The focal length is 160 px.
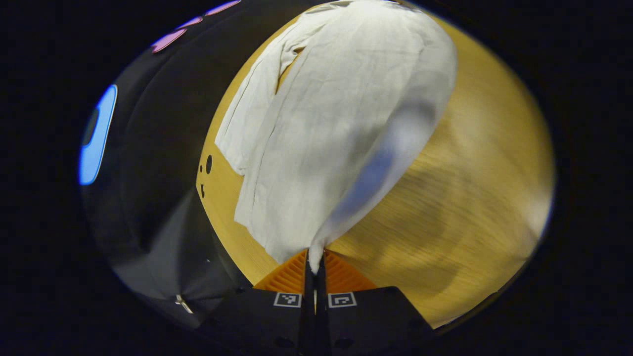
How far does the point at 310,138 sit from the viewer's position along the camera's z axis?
14.9 cm

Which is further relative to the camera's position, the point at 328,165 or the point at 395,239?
the point at 328,165

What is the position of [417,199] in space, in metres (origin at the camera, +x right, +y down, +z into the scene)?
(0.072, 0.014, 0.096)

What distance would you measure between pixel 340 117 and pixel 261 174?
0.124 m

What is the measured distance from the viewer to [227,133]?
0.276m

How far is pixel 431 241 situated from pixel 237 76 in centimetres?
56.6

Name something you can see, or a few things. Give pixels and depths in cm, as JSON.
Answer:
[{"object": "trousers", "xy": [341, 123], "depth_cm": 13.0}]

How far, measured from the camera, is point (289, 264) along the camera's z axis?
0.108 meters

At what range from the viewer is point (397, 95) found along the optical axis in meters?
0.097

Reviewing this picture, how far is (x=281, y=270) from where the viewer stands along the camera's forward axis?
0.098m

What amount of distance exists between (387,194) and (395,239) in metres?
0.040

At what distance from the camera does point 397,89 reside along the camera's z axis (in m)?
0.097

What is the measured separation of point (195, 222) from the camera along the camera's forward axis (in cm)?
43.3

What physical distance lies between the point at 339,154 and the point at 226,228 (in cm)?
28.6

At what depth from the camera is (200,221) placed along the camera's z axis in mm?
449

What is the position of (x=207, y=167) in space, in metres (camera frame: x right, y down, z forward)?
(-0.298, -0.045, 0.360)

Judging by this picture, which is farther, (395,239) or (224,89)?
(224,89)
